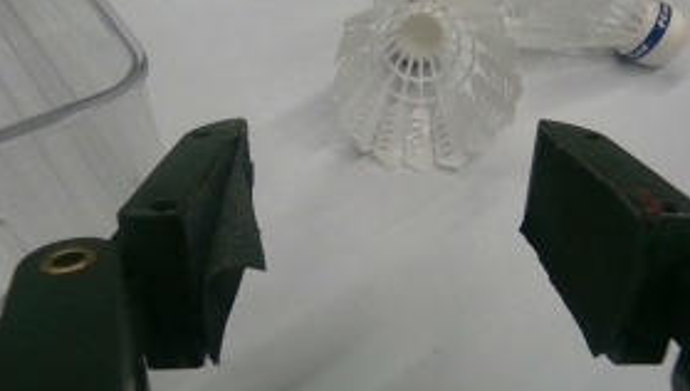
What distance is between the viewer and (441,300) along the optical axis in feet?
0.525

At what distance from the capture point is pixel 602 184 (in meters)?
0.084

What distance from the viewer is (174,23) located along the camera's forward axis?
0.773ft

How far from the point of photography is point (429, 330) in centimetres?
15.4

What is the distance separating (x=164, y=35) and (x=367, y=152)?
0.348 ft

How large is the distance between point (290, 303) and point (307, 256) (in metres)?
0.017

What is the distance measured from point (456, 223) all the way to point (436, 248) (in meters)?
0.013

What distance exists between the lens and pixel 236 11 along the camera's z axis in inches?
9.63

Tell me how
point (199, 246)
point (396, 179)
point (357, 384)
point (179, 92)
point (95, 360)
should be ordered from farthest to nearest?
point (179, 92)
point (396, 179)
point (357, 384)
point (199, 246)
point (95, 360)

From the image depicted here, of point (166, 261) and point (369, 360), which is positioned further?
point (369, 360)

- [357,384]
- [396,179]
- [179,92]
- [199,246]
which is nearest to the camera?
[199,246]

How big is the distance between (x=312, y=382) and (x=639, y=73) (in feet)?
0.650

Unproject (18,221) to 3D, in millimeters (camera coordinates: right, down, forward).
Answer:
(-61, 5, 101)

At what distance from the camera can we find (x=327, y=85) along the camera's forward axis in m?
0.217

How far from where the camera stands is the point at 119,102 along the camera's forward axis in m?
0.097

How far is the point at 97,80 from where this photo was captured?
0.209 metres

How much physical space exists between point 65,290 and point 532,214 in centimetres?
8.5

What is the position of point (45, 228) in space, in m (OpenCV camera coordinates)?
(-0.059, 0.007, 0.107)

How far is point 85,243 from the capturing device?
7.7 centimetres

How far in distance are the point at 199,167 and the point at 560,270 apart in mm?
67

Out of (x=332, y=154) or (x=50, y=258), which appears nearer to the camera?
(x=50, y=258)

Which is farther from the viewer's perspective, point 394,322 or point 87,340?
point 394,322

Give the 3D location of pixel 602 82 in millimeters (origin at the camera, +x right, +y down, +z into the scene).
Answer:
(112, -49, 229)
